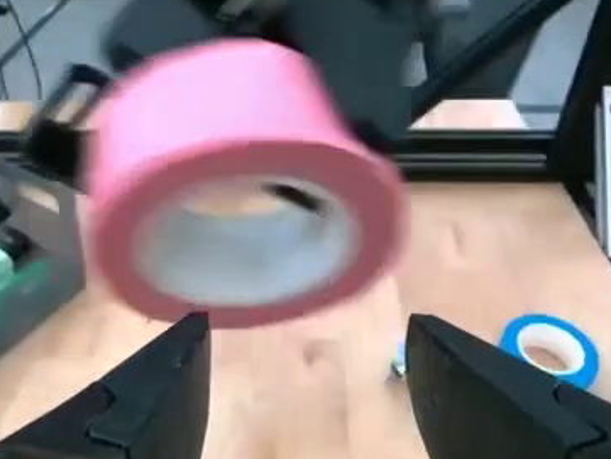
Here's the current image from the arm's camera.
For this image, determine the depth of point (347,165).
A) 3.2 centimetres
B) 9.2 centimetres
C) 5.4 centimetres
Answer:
B
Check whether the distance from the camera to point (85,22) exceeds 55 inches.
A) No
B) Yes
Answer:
B
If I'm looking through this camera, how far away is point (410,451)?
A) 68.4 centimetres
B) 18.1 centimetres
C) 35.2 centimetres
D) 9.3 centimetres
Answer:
C
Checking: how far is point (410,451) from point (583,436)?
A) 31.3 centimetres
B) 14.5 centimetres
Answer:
A
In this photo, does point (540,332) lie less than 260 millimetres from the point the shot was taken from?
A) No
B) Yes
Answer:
A
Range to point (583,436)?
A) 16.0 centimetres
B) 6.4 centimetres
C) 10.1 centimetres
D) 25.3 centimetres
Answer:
B
